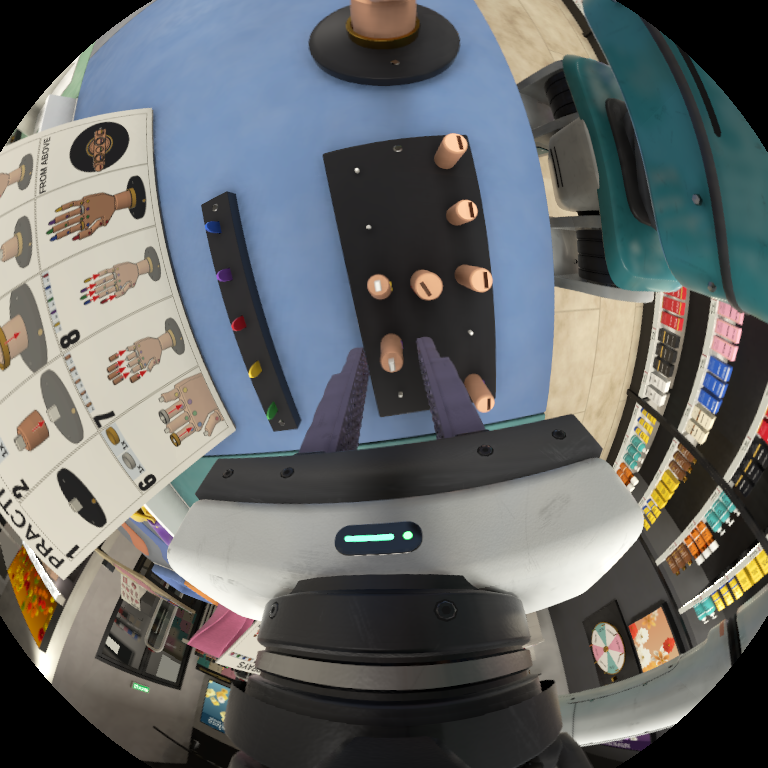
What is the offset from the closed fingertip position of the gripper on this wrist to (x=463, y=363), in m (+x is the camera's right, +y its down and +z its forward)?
(0.066, 0.002, 0.033)

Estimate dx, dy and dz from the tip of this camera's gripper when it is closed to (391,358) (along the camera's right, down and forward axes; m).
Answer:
(-0.001, 0.003, -0.015)

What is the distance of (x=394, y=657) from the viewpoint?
0.03m

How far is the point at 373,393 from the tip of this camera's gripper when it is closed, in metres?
0.07

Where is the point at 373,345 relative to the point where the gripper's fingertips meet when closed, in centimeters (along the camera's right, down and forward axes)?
(-1.6, -1.3, 2.7)

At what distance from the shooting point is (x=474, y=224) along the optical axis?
7.22 inches

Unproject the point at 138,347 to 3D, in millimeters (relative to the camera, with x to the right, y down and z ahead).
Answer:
(-234, -35, 181)

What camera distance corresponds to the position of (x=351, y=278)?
0.680ft

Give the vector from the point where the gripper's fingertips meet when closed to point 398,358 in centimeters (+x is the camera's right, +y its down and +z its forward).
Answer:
(0.4, 0.3, -1.4)

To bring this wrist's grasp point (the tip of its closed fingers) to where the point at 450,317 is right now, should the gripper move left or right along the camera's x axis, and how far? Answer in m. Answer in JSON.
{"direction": "right", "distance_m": 0.050}

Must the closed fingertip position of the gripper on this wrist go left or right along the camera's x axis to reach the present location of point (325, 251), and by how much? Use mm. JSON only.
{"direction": "left", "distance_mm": 55}

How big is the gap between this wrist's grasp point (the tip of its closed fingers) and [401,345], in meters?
0.02

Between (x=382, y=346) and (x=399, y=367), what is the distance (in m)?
0.03

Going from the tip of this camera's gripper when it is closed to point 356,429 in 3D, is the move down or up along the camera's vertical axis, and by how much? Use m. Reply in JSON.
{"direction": "down", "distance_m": 0.044}

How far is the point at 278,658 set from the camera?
2.6 cm

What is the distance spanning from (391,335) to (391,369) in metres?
0.05

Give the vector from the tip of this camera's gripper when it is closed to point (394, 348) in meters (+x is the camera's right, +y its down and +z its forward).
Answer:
(0.001, -0.005, -0.010)

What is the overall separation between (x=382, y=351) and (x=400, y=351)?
14mm

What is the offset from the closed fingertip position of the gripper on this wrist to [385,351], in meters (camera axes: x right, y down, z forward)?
(-0.005, -0.003, -0.012)

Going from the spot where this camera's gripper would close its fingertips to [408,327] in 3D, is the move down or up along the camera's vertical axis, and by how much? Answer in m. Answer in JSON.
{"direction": "up", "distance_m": 0.027}
